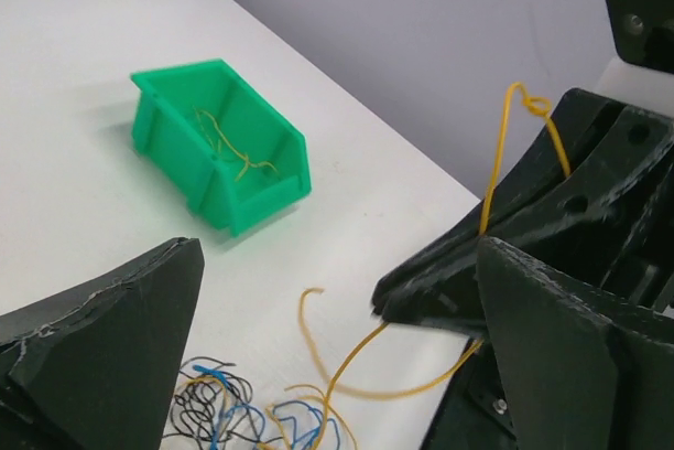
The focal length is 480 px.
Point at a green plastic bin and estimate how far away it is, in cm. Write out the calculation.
Pixel: (185, 124)
Opposite edges: (156, 69), (278, 210)
Size in pixels = √((278 − 156)² + (210 − 69)²) = 186 px
Actual size ≈ 18.7 cm
Depth = focal length × actual size ÷ size in pixels = 480 × 18.7 ÷ 186 = 48.3 cm
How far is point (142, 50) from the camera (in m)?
0.625
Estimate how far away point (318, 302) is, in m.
0.476
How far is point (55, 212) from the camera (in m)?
0.411
